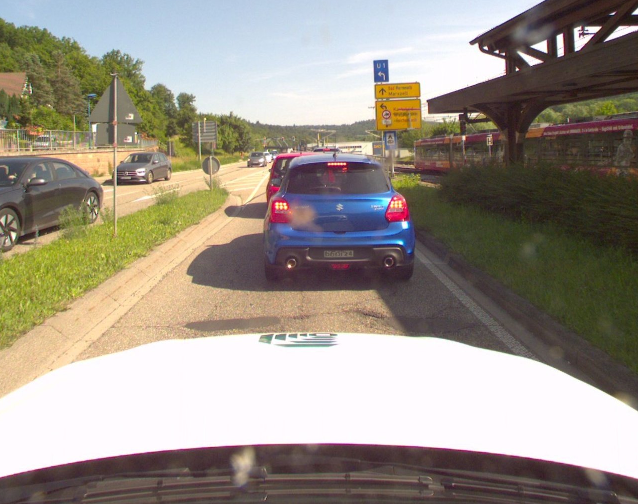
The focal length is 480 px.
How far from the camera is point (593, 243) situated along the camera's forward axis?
22.2 ft

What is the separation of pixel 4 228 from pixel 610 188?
8.80m

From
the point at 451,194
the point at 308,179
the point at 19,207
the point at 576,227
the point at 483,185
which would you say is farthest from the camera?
the point at 451,194

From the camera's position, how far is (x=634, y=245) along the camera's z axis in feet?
20.5

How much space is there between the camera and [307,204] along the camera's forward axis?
211 inches

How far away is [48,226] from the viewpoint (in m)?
8.76

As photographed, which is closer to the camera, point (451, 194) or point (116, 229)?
point (116, 229)

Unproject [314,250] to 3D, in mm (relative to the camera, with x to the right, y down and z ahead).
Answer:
(-66, -41, 5186)

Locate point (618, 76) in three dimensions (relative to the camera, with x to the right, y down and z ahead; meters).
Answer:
(5.02, -2.91, 8.00)

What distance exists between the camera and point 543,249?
6.07 meters

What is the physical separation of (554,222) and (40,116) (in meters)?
69.4

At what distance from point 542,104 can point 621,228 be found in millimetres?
7876

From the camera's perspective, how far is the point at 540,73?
8515 mm

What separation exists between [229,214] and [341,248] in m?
6.58

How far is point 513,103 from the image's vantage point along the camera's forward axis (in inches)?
489

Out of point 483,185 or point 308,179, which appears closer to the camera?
point 308,179

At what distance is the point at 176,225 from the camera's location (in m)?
8.74

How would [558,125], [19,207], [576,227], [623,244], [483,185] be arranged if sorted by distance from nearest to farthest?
[623,244], [576,227], [19,207], [483,185], [558,125]

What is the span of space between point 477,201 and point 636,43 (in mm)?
4800

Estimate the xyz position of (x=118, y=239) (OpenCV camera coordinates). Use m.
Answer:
(-3.04, -0.20, 7.23)

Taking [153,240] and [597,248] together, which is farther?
[153,240]

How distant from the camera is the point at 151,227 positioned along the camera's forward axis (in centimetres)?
825

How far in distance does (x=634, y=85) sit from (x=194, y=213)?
9.58m
